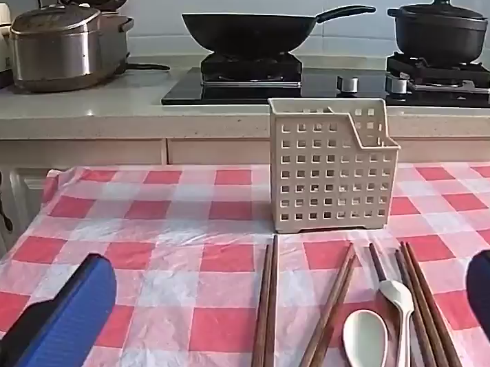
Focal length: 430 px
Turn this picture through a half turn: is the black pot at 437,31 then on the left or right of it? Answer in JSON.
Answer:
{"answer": "left"}
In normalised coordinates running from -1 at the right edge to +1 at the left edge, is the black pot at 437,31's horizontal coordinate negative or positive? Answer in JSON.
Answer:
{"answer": "negative"}
